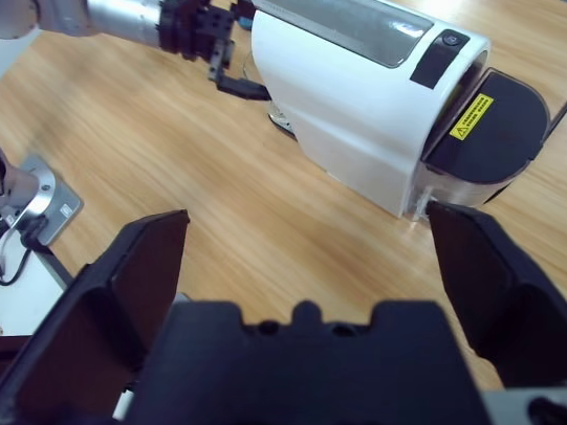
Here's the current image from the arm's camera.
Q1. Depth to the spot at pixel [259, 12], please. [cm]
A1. Approximately 29.2 centimeters.

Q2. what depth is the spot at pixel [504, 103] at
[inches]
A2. Approximately 9.8 inches.

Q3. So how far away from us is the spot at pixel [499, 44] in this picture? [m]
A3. Approximately 0.450 meters.

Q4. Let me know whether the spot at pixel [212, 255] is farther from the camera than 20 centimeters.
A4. Yes.

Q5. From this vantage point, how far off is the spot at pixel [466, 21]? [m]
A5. Approximately 0.478 meters.

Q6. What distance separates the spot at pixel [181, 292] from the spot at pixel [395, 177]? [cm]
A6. Approximately 34.3 centimeters.

